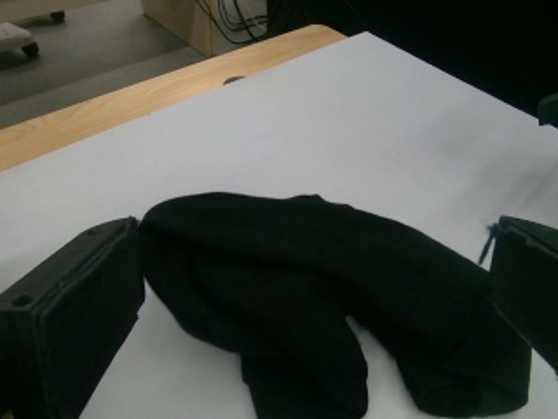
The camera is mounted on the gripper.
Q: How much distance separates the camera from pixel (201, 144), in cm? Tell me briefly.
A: Looking through the camera, pixel (201, 144) is about 40.8 cm away.
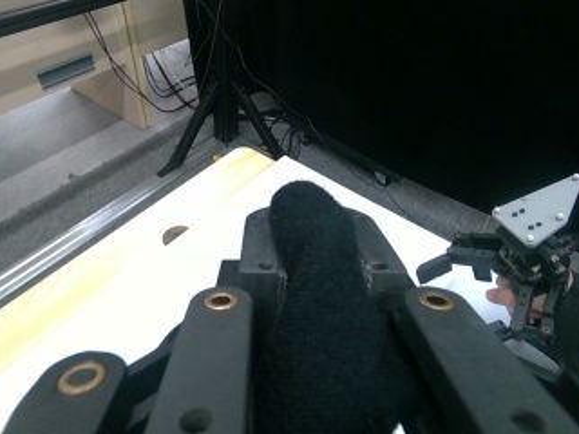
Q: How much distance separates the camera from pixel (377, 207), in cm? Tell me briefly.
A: Looking through the camera, pixel (377, 207) is about 66.1 cm away.
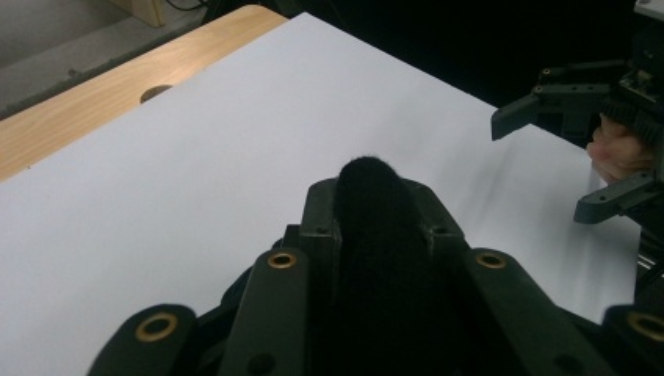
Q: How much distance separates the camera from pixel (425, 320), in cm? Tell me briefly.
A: Looking through the camera, pixel (425, 320) is about 6.6 cm away.
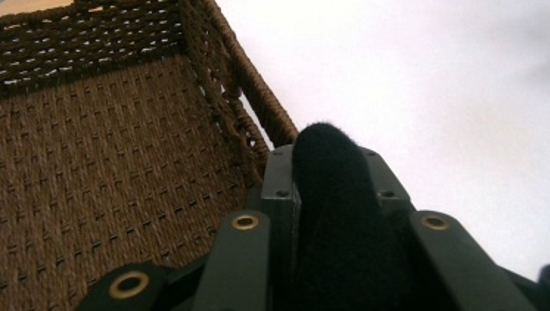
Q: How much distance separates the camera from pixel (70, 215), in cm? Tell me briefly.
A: Looking through the camera, pixel (70, 215) is about 25.2 cm away.
